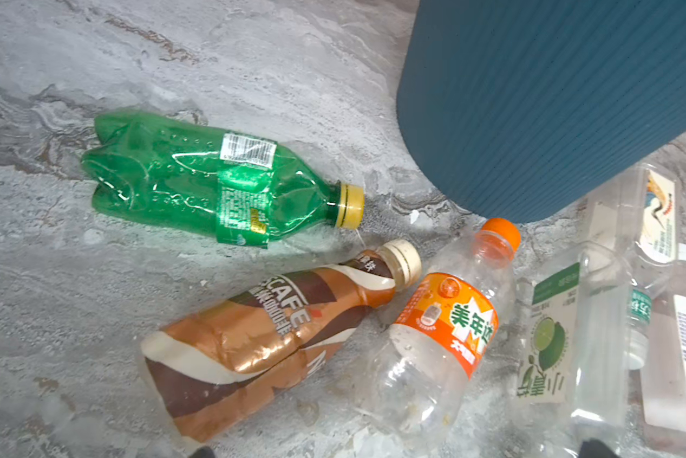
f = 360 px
Taking x to grow rightward, would the offset dx = x_object - x_centre for the crushed green bottle at (211, 181) be negative or positive? Format: JSON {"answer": "negative"}
If this picture were rotated 180 degrees, would the orange-label bottle at (449, 310) end up to the left or right of the brown bottle at (240, 350)? Format: JSON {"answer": "left"}
Shove the orange-label bottle at (449, 310) away from the brown bottle at (240, 350): does it go left or right in this picture? Format: JSON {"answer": "right"}
